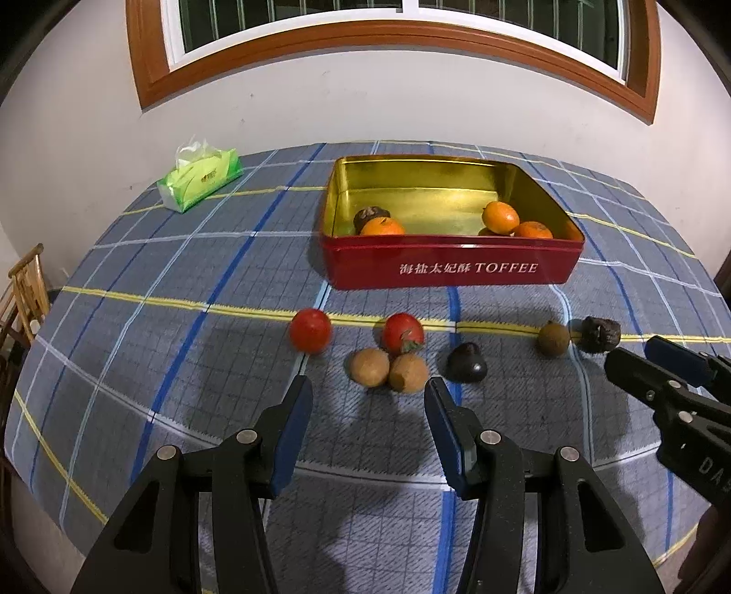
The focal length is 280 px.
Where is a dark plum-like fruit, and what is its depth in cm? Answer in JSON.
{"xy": [467, 363], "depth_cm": 16.0}
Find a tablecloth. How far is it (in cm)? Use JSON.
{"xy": [183, 366], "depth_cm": 18.6}
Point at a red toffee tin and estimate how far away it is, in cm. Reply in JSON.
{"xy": [452, 267], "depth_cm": 21.1}
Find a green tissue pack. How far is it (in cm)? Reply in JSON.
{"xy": [201, 181], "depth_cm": 35.5}
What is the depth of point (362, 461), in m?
0.14
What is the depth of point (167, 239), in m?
0.31
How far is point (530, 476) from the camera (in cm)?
6.0
